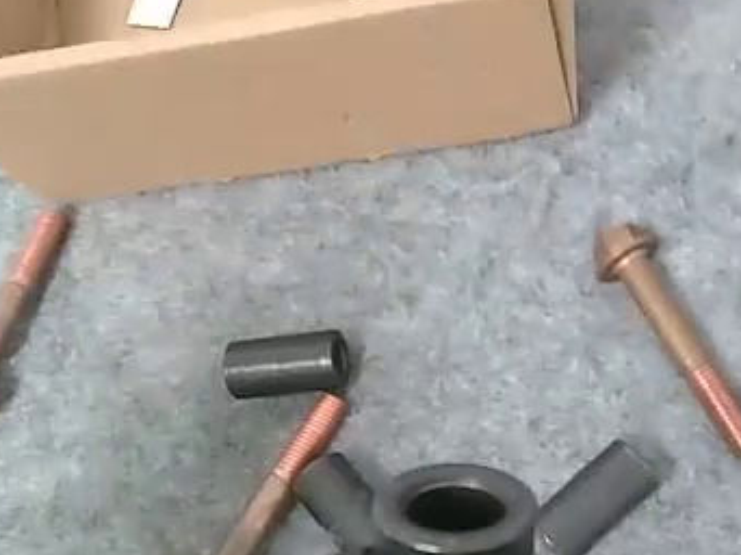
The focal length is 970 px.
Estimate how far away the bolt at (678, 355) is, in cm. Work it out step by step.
True span ≈ 6.4 cm
Opposite edges: (612, 228), (715, 426)
Apparent span = sqrt((715 - 612)^2 + (426 - 228)^2) = 223 px
Distance = focal length * true span / apparent span = 970 * 6.4 / 223 = 27.8 cm
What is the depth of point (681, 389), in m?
0.28
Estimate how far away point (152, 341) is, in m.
0.32
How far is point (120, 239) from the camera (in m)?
0.33
